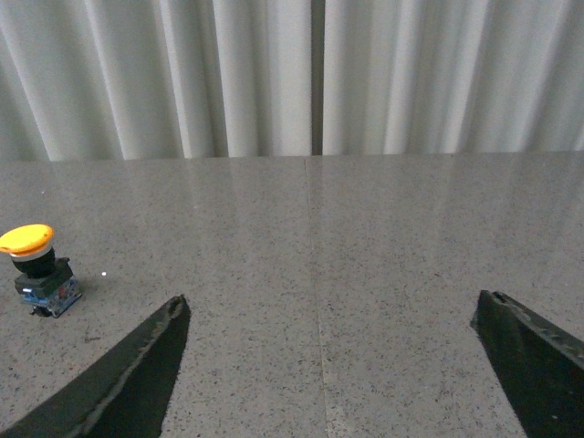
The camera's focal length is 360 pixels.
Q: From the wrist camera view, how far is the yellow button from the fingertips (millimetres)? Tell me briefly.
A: It measures 302 millimetres.
